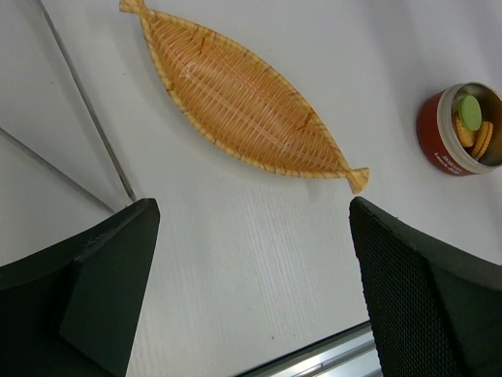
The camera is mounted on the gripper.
Prompt: Is the woven leaf dish at <234, 97> further left than the gripper is? True or false?
Response: true

Prompt: How far past the fingertips, in the pointing direction, is the woven leaf dish at <234, 97>?
Response: 22.6 cm

